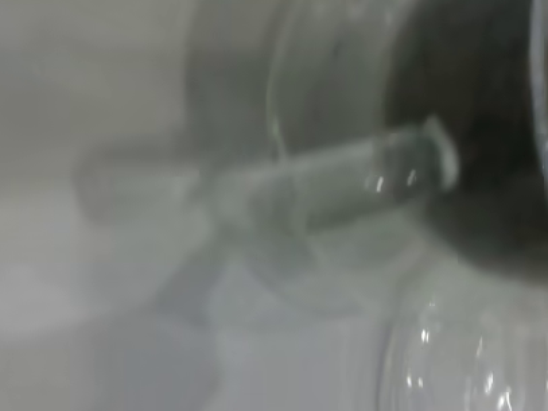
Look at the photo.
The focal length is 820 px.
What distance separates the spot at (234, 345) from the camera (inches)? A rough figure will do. Around 7 inches.
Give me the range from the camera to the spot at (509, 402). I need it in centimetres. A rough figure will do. 27 centimetres, roughly.
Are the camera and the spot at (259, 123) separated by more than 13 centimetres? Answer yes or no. Yes
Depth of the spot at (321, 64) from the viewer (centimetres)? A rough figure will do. It's 21 centimetres away.
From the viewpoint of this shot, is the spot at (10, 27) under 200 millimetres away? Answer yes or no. Yes
